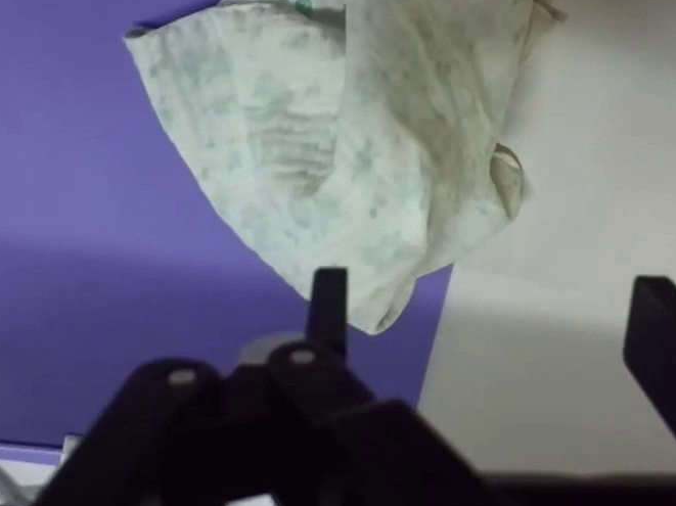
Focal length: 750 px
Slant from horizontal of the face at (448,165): 49 deg
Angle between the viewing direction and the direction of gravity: 25 deg
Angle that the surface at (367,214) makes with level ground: 20 deg
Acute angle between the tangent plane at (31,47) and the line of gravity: 90 deg
